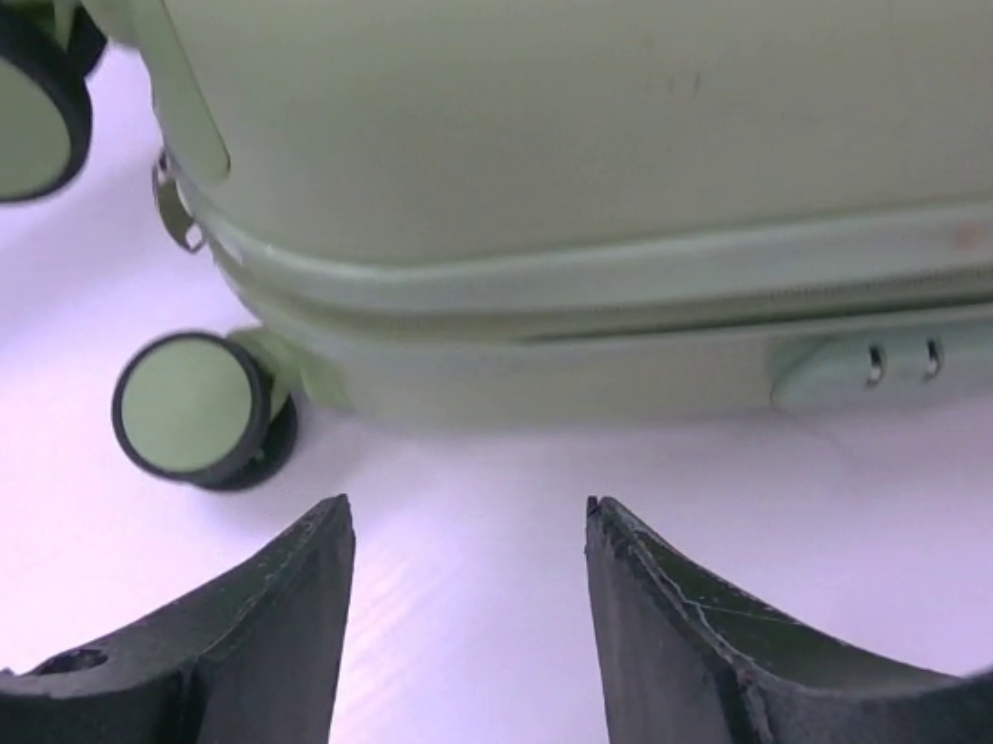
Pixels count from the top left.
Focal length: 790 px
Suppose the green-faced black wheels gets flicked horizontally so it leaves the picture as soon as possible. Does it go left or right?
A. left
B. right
A
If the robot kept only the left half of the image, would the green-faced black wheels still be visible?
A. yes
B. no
A
